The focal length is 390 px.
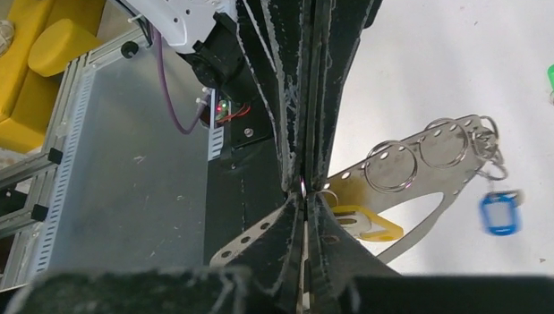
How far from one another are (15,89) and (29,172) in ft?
5.89

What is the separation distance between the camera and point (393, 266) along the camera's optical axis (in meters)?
0.41

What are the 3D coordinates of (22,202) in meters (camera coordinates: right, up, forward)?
(-0.527, -0.095, 0.847)

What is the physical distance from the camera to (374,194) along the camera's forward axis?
0.17m

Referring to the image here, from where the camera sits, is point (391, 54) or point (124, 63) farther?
point (124, 63)

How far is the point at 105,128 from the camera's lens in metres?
0.81

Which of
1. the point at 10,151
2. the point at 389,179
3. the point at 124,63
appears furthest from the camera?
the point at 10,151

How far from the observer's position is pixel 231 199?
55.8 cm

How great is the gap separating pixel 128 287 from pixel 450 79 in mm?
500

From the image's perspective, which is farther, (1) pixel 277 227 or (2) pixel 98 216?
(2) pixel 98 216

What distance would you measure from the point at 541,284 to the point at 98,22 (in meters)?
3.30

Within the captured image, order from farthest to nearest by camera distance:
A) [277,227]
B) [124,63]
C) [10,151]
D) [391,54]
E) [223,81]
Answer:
[10,151]
[124,63]
[223,81]
[391,54]
[277,227]

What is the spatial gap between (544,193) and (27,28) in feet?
9.99

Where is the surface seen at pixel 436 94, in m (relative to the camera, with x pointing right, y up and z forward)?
(0.199, 0.078, 0.466)

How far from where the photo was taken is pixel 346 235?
9.8 cm

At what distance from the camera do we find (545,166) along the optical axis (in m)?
0.37

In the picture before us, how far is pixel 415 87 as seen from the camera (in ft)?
1.59

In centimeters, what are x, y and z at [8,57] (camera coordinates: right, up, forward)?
(-165.6, 61.6, 252.0)

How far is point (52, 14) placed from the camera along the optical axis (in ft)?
8.68

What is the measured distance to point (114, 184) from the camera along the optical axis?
2.340 ft

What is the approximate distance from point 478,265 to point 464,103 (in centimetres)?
19.0

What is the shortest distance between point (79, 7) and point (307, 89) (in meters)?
3.17

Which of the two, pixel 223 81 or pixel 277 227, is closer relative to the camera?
pixel 277 227
